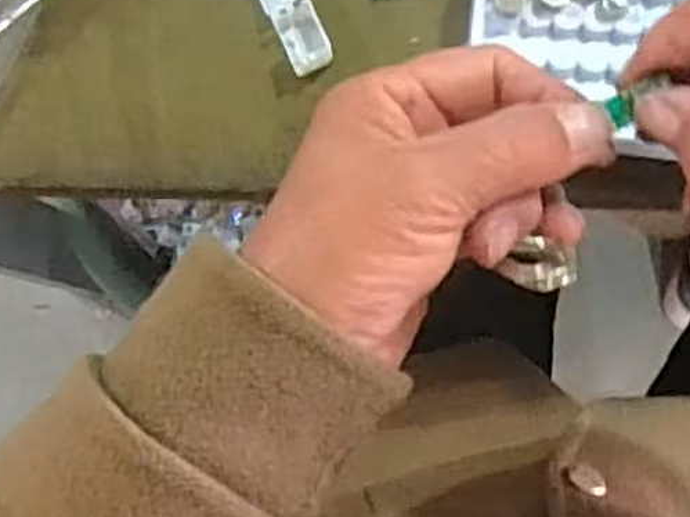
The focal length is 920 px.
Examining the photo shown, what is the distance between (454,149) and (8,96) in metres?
0.239

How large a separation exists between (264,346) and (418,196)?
5.4 centimetres

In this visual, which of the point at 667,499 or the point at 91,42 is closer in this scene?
the point at 667,499

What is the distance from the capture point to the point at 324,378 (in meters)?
0.243

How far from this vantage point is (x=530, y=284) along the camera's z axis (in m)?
0.255

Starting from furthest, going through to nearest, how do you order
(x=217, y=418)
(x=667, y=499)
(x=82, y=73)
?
1. (x=82, y=73)
2. (x=667, y=499)
3. (x=217, y=418)

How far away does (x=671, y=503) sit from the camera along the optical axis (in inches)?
14.33

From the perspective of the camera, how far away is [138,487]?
234 millimetres

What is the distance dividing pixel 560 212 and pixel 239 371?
0.101 metres

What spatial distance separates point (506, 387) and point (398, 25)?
20.0 cm

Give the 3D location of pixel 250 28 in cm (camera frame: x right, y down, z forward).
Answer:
(-3.9, -9.6, 39.4)

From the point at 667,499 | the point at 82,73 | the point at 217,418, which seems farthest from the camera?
the point at 82,73

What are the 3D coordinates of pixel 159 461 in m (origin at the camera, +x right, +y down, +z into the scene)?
(-0.046, 0.051, 0.232)

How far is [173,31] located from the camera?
40.1cm

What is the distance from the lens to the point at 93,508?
0.236 meters

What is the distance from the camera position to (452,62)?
0.880 feet

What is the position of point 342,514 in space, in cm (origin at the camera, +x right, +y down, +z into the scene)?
(-0.1, 10.9, 38.8)

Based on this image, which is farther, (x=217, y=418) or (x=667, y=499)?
(x=667, y=499)

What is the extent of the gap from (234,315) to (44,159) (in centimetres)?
19.8

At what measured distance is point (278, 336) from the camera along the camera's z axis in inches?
9.26

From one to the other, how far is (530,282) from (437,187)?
4.2 cm

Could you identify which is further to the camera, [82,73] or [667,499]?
[82,73]

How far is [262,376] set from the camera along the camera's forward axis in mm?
237
